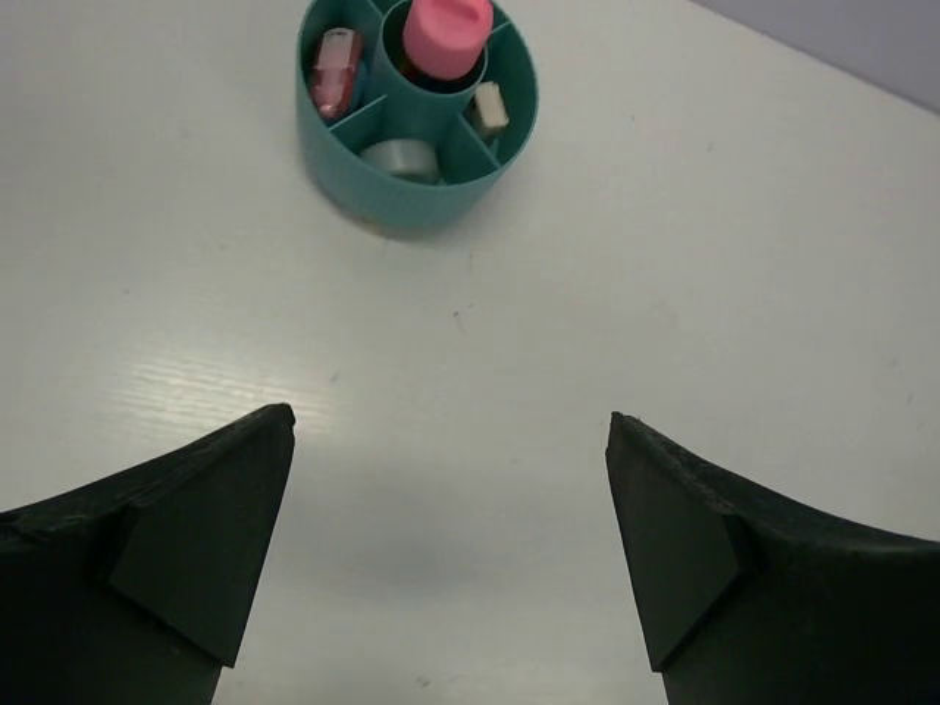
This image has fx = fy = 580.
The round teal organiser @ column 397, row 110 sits 0.25 m from the gripper's fingertips.
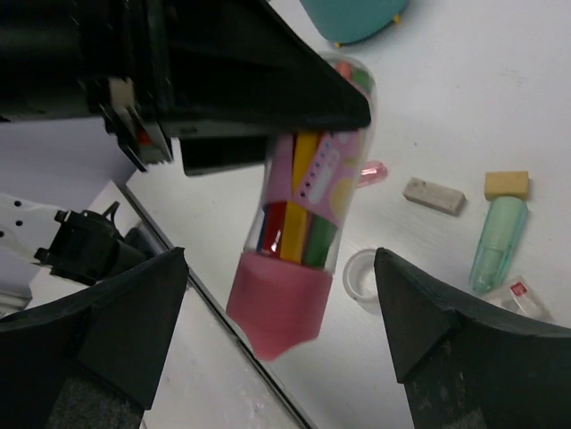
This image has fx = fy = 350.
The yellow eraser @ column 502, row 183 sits 0.24 m from the gripper's fingertips.
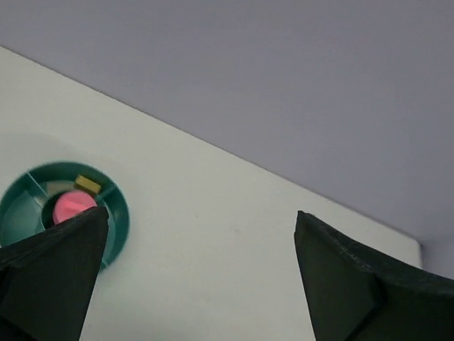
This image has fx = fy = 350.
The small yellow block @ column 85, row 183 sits 0.35 m from the gripper's fingertips.
